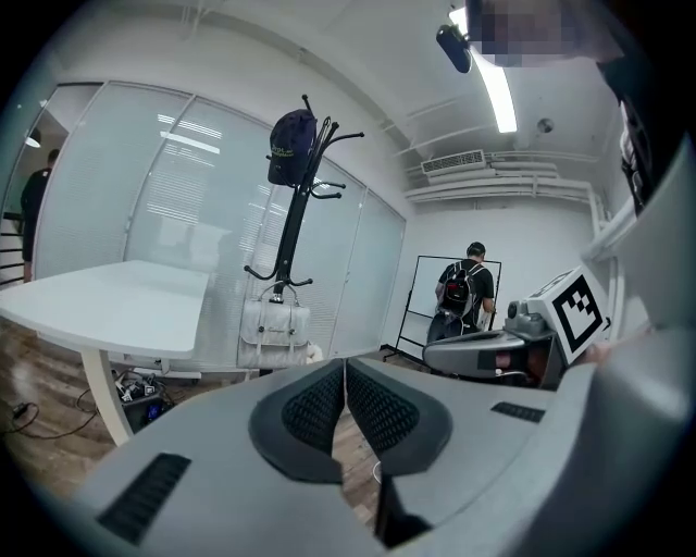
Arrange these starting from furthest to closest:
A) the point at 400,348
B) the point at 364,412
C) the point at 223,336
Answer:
1. the point at 400,348
2. the point at 223,336
3. the point at 364,412

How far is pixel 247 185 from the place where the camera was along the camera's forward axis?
47.09 inches

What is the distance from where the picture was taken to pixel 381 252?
8.206 ft

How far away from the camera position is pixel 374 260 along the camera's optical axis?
241.5 centimetres

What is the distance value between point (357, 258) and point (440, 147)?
2443 mm

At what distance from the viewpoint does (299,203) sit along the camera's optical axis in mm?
530

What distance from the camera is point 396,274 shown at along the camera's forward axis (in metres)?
2.897

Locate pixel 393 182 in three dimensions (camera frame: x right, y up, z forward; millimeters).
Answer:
(768, 1657, 2502)

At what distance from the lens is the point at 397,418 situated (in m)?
0.063

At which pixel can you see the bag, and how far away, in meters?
(274, 325), 0.421 meters

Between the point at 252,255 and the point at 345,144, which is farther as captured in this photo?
the point at 345,144

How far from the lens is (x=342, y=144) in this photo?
1.754 m

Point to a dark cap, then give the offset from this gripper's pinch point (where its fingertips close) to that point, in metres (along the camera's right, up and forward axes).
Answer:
(290, 149), offset (-0.185, 0.458, 0.307)

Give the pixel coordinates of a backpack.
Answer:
[464,292]

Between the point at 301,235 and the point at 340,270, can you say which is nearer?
the point at 301,235

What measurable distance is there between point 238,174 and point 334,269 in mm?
1382

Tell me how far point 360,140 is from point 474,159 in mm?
1618

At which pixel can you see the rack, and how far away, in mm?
[290, 224], 528 mm

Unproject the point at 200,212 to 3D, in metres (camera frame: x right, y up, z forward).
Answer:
(-1.163, 0.530, 0.988)

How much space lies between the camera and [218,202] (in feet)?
3.497

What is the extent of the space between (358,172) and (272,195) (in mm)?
1248
